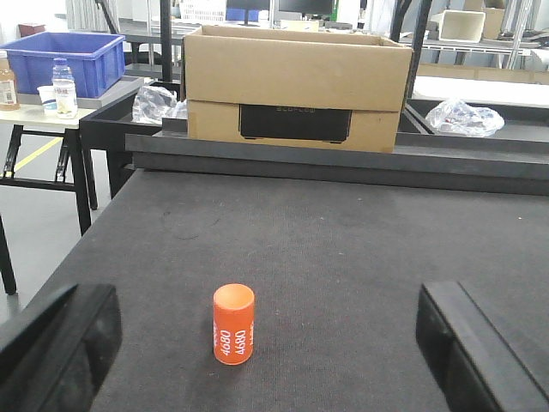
The orange cylinder or the spot at [527, 97], which one's closer? If something is missing from the image, reply 'none'.
orange cylinder

Checking: how far is the spot at [384, 203] from my camera right now? Give it in cm.
86.7

Find a cardboard box. Give the pixel, then the depth in cm. If something is missing from the image, reply 'none'.
[296, 86], 89.4cm

depth of the spot at [157, 89]
Give it in cm.
139.9

Which is at a greater distance from the camera, the spot at [250, 195] or the blue crate? If something is missing from the image, reply 'none'.
blue crate

